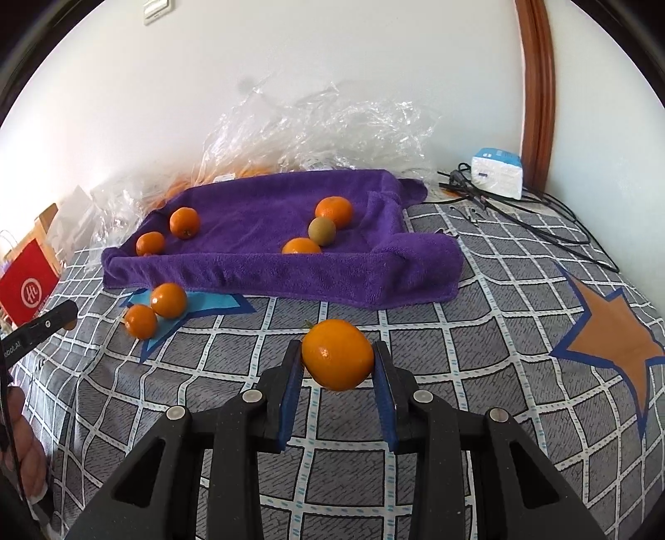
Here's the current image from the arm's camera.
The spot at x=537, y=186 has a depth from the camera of forty-one centimetres.
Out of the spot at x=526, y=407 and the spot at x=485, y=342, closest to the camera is the spot at x=526, y=407.
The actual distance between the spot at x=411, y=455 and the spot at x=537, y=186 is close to sixty centimetres.
